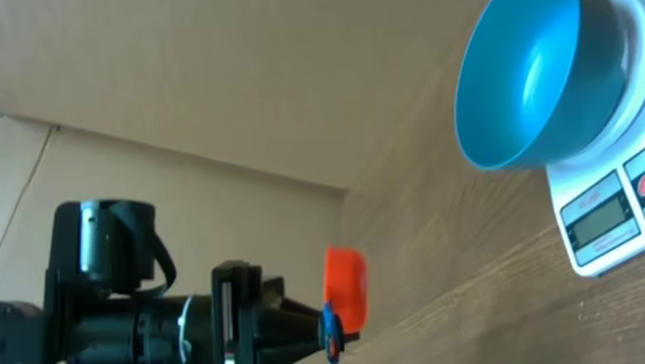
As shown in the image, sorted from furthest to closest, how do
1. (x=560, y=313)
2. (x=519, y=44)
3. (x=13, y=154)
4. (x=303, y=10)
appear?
1. (x=13, y=154)
2. (x=303, y=10)
3. (x=519, y=44)
4. (x=560, y=313)

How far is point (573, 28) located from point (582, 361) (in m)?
0.28

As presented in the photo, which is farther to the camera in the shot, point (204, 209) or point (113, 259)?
point (204, 209)

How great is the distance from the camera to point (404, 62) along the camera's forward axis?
0.83 meters

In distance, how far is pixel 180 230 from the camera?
1.05m

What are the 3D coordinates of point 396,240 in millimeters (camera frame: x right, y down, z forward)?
(121, 95, 845)

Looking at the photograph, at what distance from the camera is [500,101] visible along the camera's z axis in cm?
49.5

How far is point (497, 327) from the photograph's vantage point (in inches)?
21.15

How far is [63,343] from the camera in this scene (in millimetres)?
356

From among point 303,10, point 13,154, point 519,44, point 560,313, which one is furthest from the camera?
point 13,154

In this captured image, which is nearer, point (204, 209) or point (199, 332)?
point (199, 332)

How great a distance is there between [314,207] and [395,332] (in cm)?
43.1

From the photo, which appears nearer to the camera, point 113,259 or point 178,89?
point 113,259

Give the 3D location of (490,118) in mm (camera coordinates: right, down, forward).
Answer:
(158, -59, 491)

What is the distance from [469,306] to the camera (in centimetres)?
59.8

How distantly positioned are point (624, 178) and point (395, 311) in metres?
0.47

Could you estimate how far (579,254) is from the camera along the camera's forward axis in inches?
16.60

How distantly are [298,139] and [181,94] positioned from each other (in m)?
0.23

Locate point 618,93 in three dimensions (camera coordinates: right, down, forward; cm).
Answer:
(21.3, -6.4, 37.4)

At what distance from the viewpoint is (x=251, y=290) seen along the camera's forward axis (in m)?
0.39

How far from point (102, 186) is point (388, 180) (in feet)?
1.83

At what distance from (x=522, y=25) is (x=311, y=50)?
40.5 centimetres

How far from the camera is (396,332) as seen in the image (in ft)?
2.54
